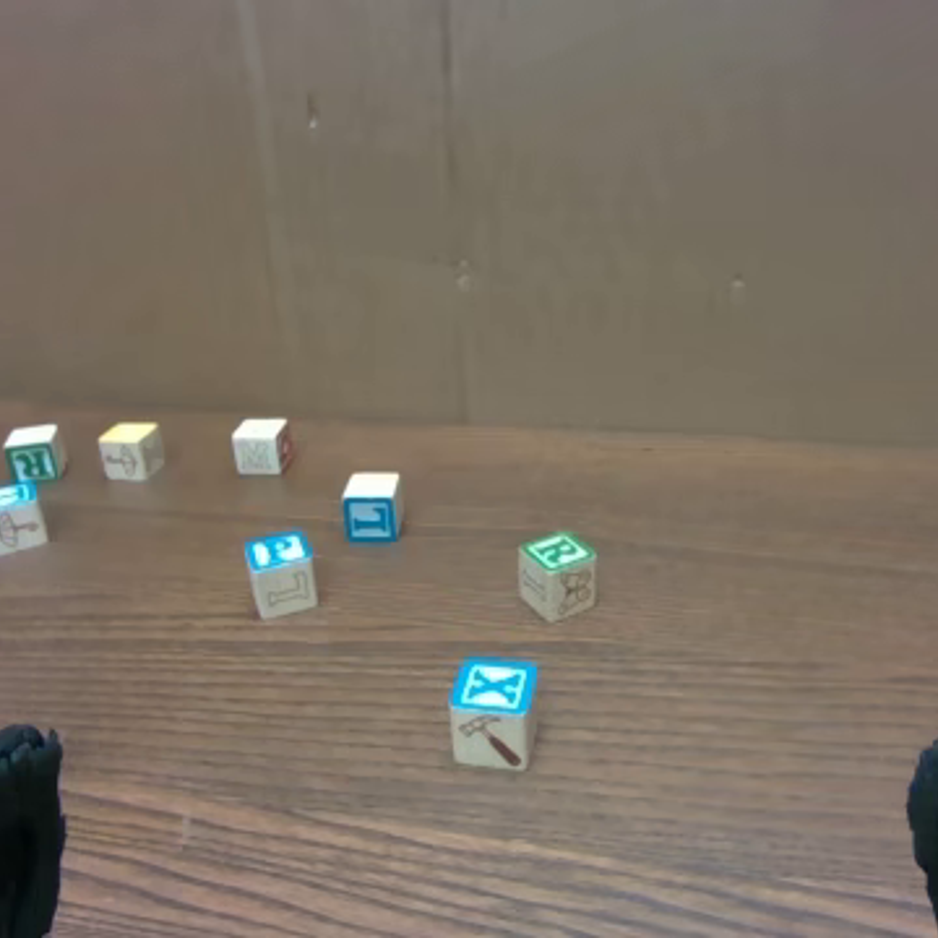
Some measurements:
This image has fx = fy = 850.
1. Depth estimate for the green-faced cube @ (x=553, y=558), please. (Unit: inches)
16.5
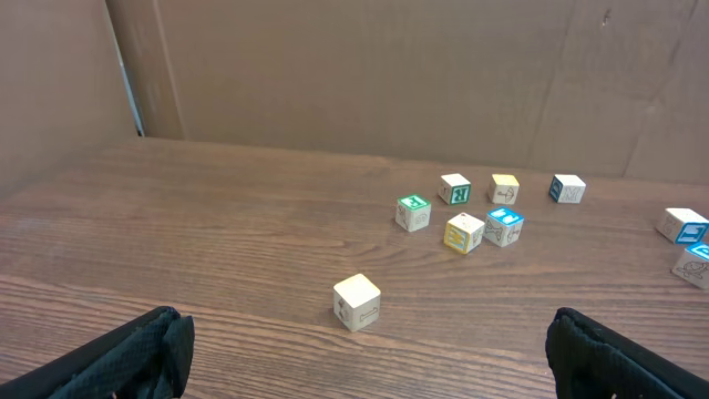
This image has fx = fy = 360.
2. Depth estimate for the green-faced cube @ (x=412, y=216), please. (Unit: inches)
16.4
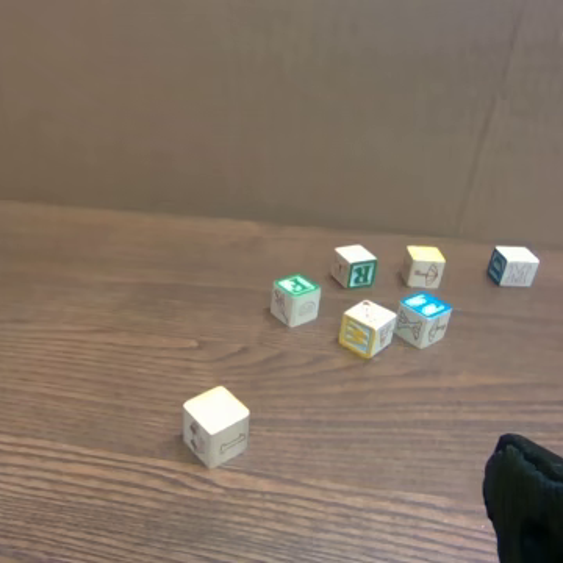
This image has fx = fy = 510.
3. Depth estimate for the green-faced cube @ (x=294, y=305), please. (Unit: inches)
16.4
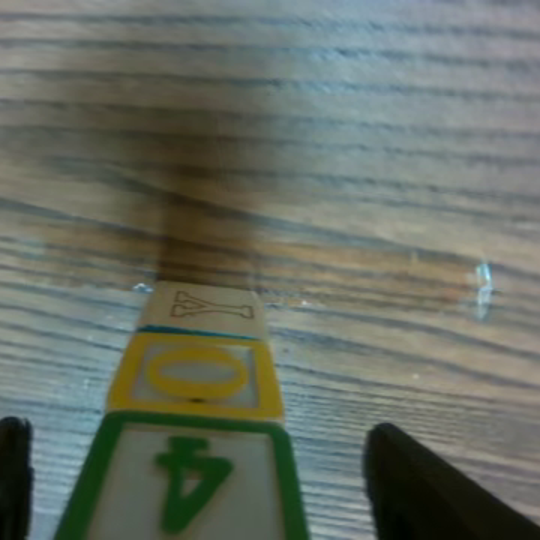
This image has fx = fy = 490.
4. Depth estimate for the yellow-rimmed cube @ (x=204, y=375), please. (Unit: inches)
3.5
